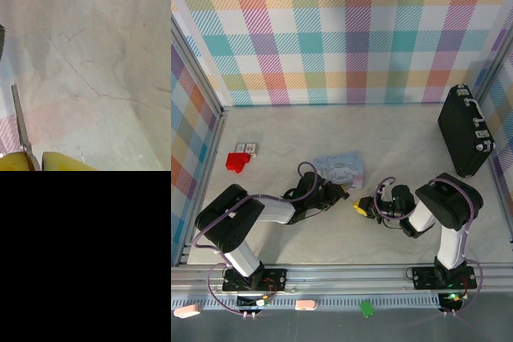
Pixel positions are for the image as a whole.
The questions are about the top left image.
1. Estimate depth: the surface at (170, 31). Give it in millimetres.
71 millimetres.
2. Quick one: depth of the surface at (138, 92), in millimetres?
92 millimetres.
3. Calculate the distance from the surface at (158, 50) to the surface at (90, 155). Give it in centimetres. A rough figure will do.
8 centimetres.
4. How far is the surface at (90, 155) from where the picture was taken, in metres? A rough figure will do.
0.15 metres.
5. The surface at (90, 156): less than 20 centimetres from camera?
Yep.
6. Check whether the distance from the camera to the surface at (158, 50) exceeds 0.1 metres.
Nope.
